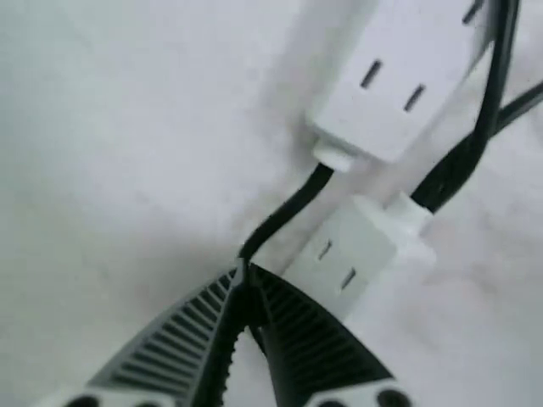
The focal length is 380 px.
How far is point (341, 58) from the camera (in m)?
0.066
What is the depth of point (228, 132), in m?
0.092
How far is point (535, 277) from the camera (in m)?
0.116
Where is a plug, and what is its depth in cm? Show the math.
Position in the image: (408, 52)
Endpoints: (341, 50), (446, 101)
Size in the image = √((446 - 341)² + (101 - 50)²) = 117 px
Real size ≈ 2.1 cm
Distance from the camera = focal length · real size / size in the image = 380 · 2.1 / 117 = 6.8 cm
